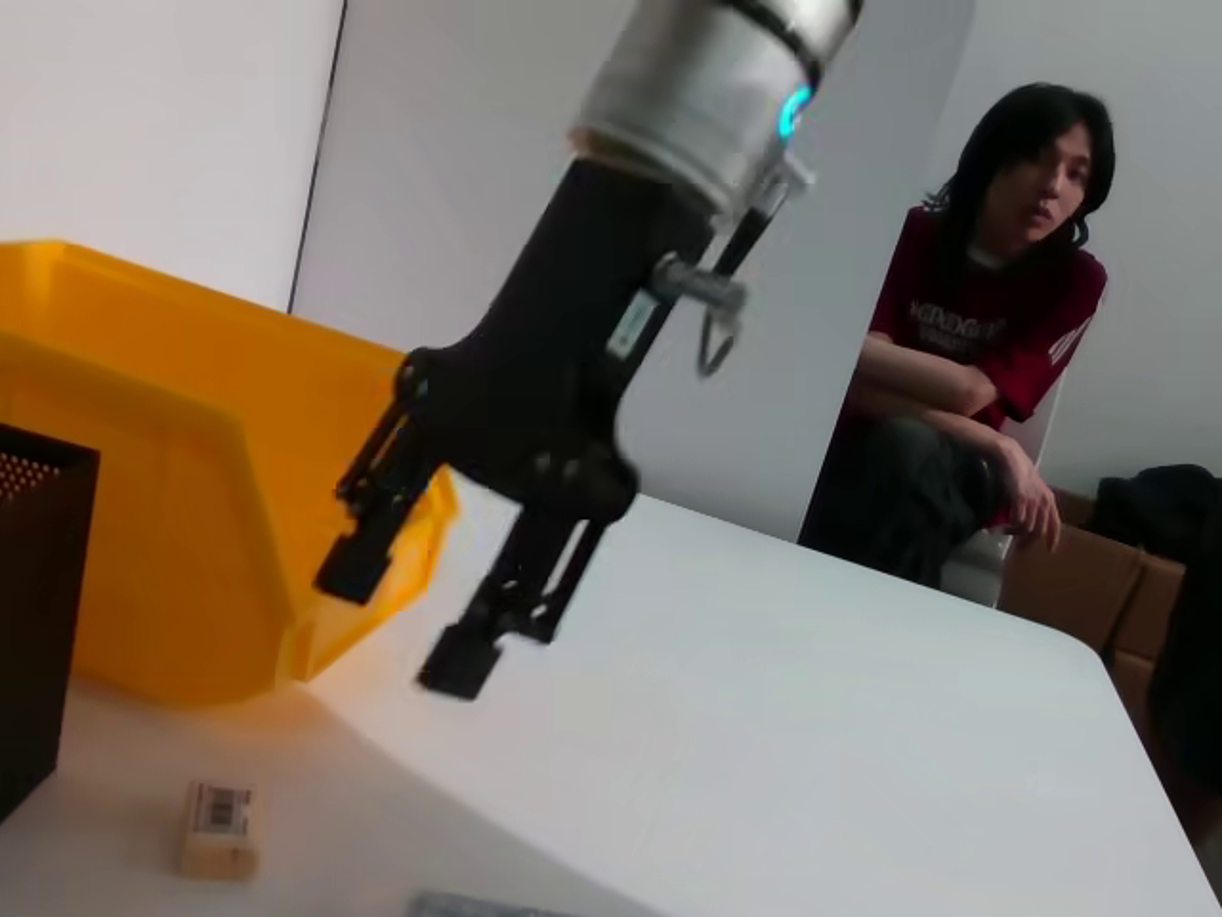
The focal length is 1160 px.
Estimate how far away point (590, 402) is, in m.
0.30
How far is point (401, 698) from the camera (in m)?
0.47
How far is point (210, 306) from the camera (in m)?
0.52
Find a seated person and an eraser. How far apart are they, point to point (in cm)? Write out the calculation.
Seated person: at (976, 365), depth ≈ 177.2 cm
Eraser: at (222, 831), depth ≈ 35.0 cm
Difference across the image ≈ 73.2 cm
Depth difference = 177.2 - 35.0 = 142.2 cm
Straight-line distance = √(difference across the image² + depth difference²) = √(73.2² + 142.2²) = 159.9 cm
